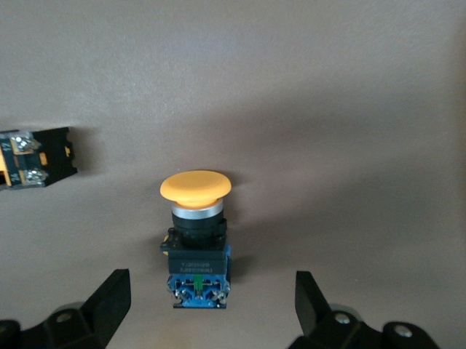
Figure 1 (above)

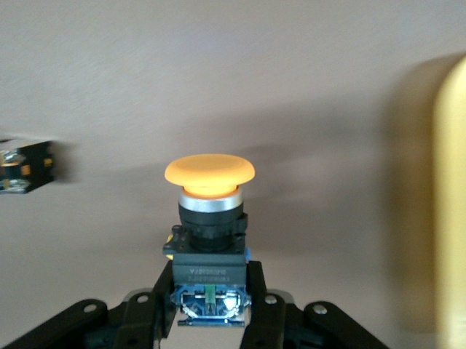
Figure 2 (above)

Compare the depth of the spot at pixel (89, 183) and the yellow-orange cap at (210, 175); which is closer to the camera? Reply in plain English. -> In this photo, of the spot at pixel (89, 183) and the yellow-orange cap at (210, 175), the one closer to the camera is the yellow-orange cap at (210, 175).
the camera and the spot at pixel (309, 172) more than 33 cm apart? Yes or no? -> no
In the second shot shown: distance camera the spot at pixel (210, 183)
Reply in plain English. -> The range from the camera to the spot at pixel (210, 183) is 11.5 cm.
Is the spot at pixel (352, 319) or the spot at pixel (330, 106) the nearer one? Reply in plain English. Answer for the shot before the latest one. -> Between the spot at pixel (330, 106) and the spot at pixel (352, 319), the nearer to the camera turns out to be the spot at pixel (352, 319).
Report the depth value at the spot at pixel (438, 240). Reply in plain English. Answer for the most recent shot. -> The camera sees the spot at pixel (438, 240) at a depth of 21.3 cm.
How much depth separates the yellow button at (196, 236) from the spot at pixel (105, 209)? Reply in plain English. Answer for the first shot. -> Subtracting the depth of the yellow button at (196, 236) from that of the spot at pixel (105, 209) gives 2.6 cm.
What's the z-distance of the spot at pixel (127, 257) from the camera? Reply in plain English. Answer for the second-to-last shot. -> The spot at pixel (127, 257) is at a depth of 19.0 cm.
